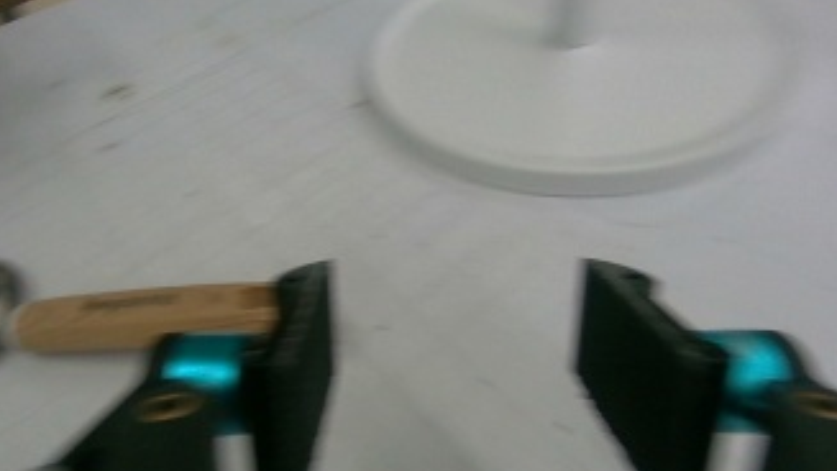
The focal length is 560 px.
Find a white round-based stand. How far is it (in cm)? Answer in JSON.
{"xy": [564, 85], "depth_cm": 24.8}
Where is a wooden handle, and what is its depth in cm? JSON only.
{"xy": [106, 321], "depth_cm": 19.3}
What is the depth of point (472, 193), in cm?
23.1
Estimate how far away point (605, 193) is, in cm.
21.3
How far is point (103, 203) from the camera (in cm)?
26.7
